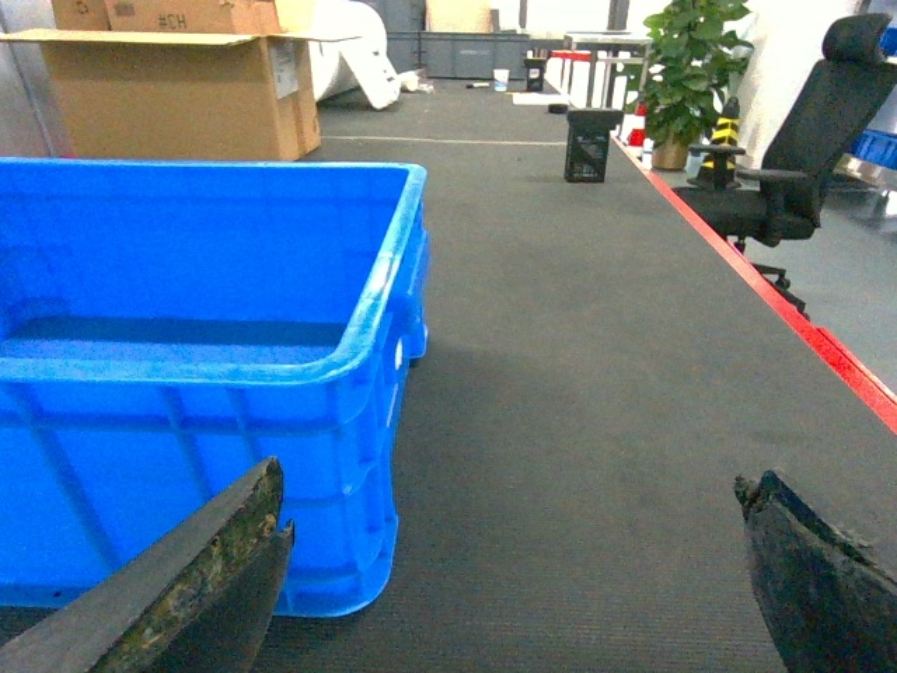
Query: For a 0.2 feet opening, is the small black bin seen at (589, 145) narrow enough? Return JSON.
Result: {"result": false}
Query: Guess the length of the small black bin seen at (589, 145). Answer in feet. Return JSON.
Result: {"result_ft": 0.4}
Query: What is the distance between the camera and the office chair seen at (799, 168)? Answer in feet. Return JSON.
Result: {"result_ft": 6.9}
